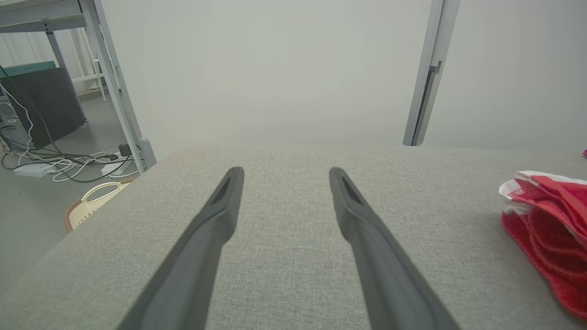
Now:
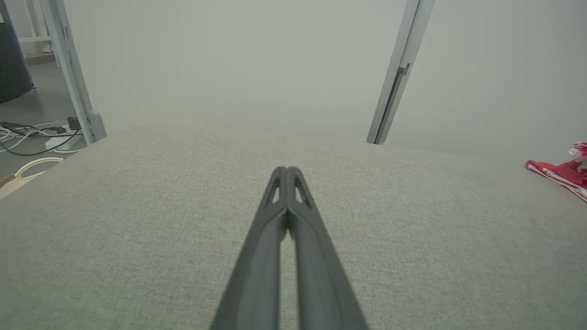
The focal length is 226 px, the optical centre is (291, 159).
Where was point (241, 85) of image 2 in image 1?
[273, 101]
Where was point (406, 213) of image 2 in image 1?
[459, 213]
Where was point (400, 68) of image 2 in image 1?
[431, 66]
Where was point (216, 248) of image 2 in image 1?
[279, 254]
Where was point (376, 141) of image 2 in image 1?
[413, 143]
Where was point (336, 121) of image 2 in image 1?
[369, 126]
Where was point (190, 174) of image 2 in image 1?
[243, 188]
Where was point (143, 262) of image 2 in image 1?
[218, 269]
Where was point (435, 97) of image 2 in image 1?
[472, 92]
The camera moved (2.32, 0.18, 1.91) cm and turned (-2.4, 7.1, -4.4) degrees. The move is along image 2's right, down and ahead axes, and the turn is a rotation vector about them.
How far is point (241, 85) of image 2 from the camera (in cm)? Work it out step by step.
Same point in image 1: (273, 101)
Lens distortion: small
Without the rotation = (273, 101) rotated by (2.4, -7.1, 4.4) degrees = (249, 87)
Shift in x = 249 - 241 = 8 px, too small to triangulate
Depth by eye: about 71.9 cm
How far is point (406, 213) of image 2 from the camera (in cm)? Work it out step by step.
Same point in image 1: (459, 213)
Lens distortion: small
Without the rotation = (459, 213) rotated by (2.4, -7.1, 4.4) degrees = (414, 210)
Shift in x = 414 - 406 = 8 px, too small to triangulate
Depth by eye: about 27.4 cm
